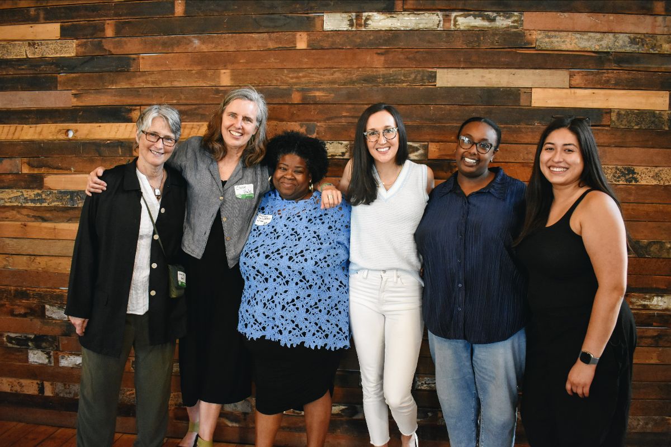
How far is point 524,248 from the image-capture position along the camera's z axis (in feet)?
5.70

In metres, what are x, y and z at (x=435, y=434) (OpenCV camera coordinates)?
(0.68, 1.43, 2.64)

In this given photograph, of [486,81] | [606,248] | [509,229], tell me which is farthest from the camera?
[486,81]

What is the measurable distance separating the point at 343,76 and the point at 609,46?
1.70 meters

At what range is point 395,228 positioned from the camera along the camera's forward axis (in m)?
2.00

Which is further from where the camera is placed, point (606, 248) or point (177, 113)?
point (177, 113)

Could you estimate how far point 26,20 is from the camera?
277cm

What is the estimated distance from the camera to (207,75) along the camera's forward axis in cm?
263

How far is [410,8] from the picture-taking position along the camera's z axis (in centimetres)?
251

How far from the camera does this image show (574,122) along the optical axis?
1.67m

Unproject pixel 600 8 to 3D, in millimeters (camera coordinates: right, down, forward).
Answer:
(1682, -1366, 2473)

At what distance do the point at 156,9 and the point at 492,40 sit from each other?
7.35ft

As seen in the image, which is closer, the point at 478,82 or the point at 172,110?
the point at 172,110

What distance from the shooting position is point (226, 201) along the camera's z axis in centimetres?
212

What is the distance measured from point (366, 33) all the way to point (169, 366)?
7.72ft

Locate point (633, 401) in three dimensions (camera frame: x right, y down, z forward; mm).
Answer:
(1993, 1192, 2611)

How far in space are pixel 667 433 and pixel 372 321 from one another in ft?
7.55

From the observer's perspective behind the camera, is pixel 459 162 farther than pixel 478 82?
No

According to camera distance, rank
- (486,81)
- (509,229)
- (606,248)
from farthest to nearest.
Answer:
(486,81)
(509,229)
(606,248)

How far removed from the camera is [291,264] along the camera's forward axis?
76.8 inches

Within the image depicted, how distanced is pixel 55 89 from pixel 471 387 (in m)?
3.31

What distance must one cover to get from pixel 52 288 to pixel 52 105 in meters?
1.31

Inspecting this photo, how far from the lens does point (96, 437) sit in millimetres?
2055
